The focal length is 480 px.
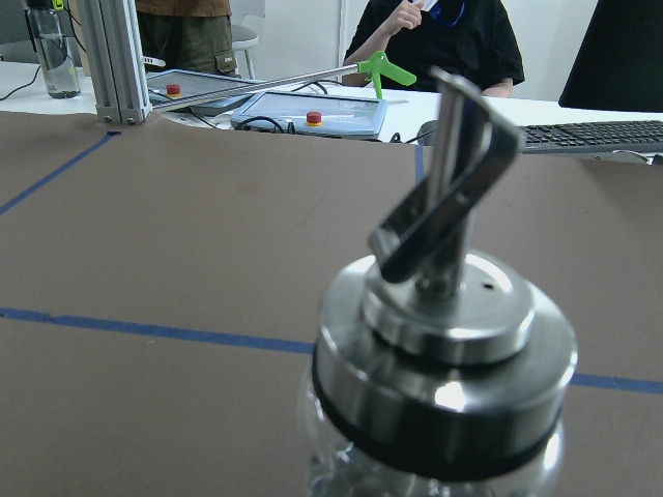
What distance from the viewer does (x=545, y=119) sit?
1.110m

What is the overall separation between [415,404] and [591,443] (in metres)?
0.241

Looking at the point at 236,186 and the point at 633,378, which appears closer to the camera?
the point at 633,378

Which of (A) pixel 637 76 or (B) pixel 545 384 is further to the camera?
(A) pixel 637 76

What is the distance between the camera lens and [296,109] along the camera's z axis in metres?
0.997

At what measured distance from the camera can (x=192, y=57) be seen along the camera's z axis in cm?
159.5

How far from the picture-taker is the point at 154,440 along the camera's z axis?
0.837 feet

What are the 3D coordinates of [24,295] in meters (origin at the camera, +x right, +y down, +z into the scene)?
(-0.225, 0.036, 0.349)

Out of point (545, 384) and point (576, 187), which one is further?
point (576, 187)

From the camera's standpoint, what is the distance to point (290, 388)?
0.289 metres

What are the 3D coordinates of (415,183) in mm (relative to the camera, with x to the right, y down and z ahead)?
(95, -72, 546)

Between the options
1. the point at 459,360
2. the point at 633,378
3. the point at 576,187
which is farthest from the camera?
the point at 576,187

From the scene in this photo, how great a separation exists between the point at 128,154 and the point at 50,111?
0.603 m

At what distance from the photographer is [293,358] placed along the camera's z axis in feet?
1.017

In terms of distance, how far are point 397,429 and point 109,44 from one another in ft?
2.131

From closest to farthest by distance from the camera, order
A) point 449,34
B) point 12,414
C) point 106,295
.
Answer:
point 12,414, point 106,295, point 449,34

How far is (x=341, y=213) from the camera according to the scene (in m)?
0.477

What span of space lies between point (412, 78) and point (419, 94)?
0.095 m

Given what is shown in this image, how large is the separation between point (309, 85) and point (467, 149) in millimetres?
1165

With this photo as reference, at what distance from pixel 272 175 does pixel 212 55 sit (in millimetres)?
1265

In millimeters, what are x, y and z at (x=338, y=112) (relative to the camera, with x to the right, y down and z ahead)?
(12, -281, 998)

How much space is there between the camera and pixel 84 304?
1.130 ft

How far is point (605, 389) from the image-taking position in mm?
299
